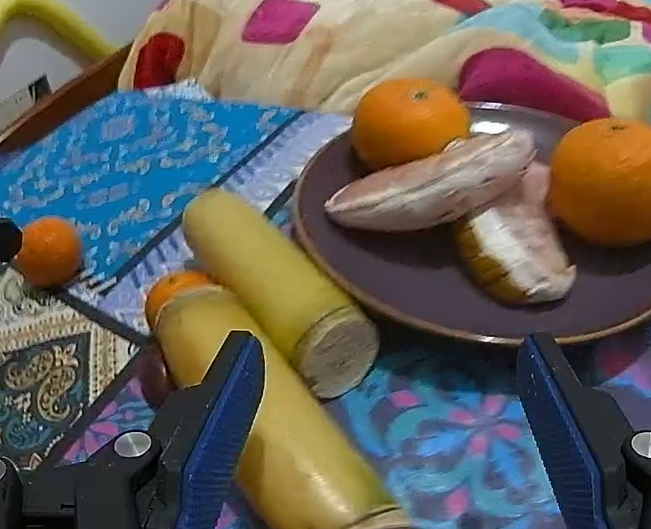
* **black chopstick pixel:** no black chopstick visible
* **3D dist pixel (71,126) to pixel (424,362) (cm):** 35
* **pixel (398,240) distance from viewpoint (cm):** 24
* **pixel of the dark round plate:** (403,287)
